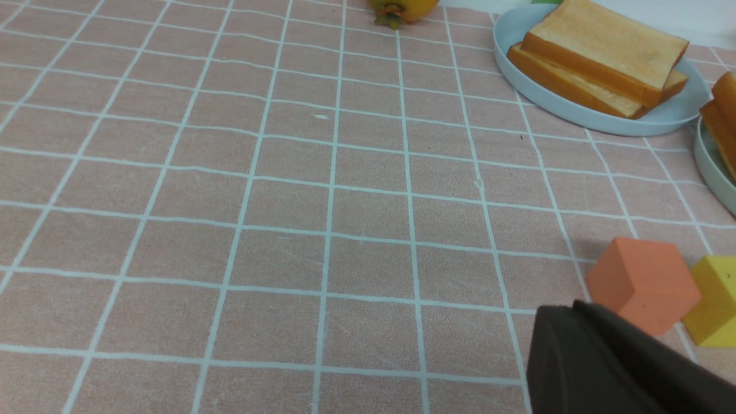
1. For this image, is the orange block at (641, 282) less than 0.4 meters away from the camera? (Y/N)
Y
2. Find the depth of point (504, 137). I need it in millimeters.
Point (504, 137) sits about 381 millimeters away.
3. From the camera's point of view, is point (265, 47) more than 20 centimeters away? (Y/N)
Y
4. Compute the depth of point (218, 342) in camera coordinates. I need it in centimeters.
It's 22.4 centimeters away.
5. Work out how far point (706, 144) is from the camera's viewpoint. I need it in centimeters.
40.8 centimeters or so.
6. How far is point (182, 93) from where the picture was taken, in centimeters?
It's about 34.2 centimeters away.
